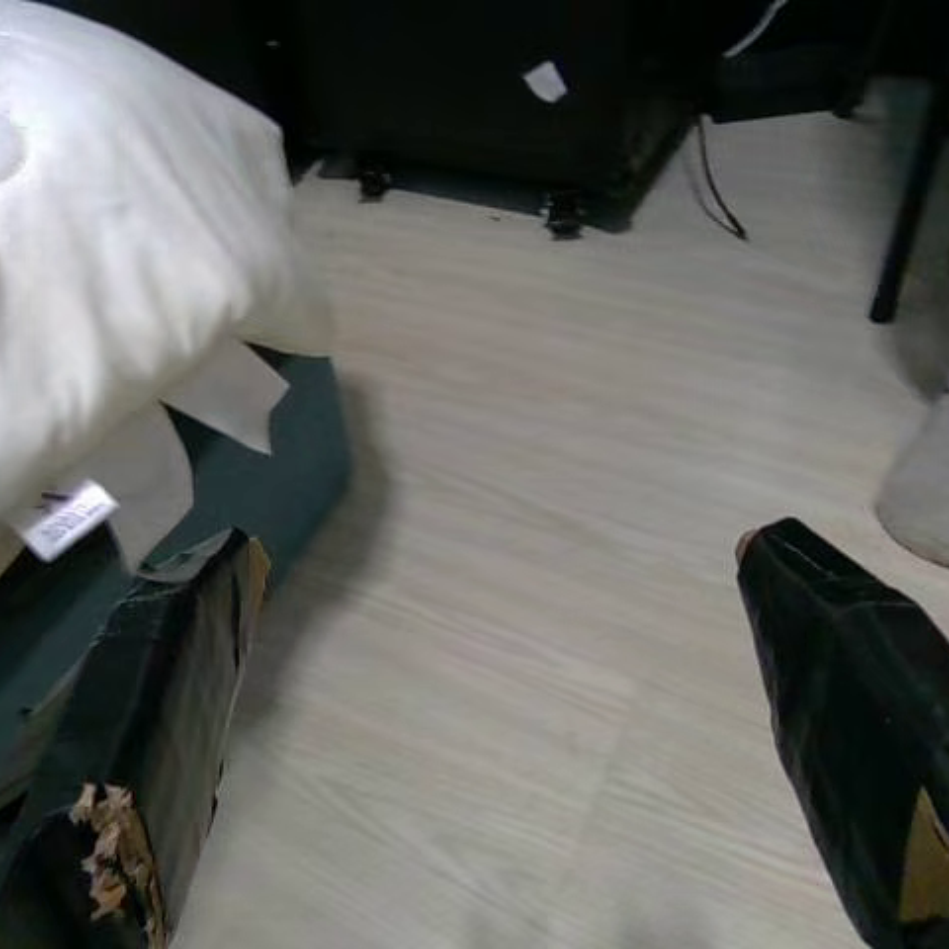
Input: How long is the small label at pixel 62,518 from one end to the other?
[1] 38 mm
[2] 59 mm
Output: [1] 38 mm
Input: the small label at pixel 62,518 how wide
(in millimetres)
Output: 24 mm
